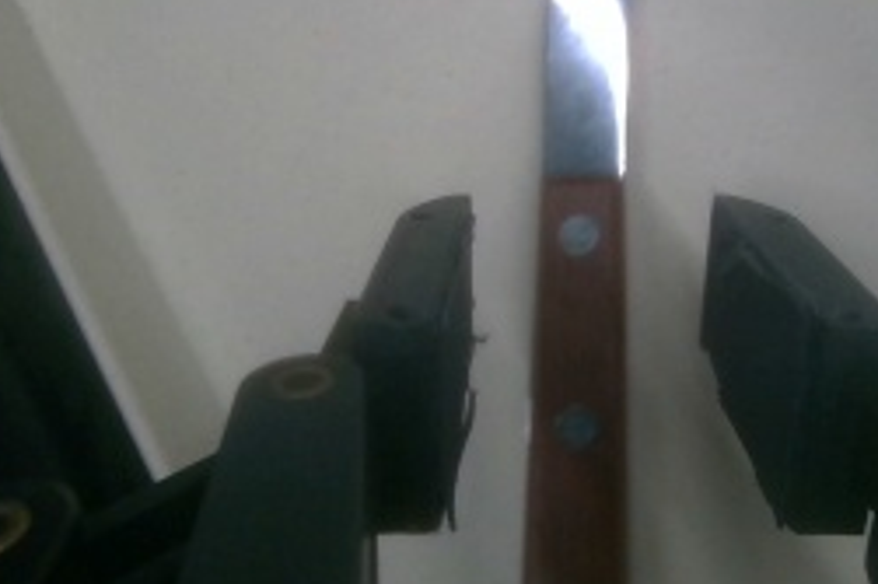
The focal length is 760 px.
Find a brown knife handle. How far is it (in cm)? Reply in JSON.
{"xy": [575, 582], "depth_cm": 11.9}
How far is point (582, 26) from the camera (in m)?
0.13
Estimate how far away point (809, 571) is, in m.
0.11
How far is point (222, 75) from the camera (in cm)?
14.5
